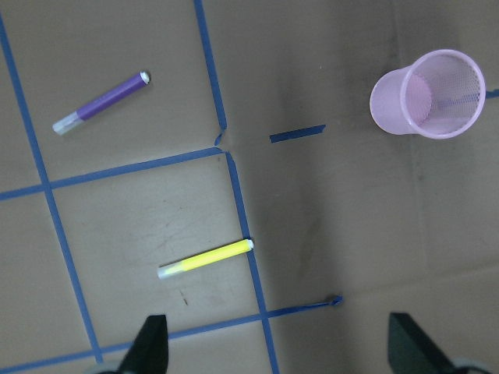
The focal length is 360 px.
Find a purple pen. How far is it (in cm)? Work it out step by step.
Pixel: (141, 79)
Endpoints: (55, 130), (149, 75)
Apparent size = √((149 - 55)² + (130 - 75)²) = 109 px
Physical size ≈ 13.7 cm
Depth = focal length · physical size / apparent size = 360 · 13.7 / 109 = 45.2 cm
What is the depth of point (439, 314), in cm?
50.8
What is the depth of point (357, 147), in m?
0.467
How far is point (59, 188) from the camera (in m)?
0.459
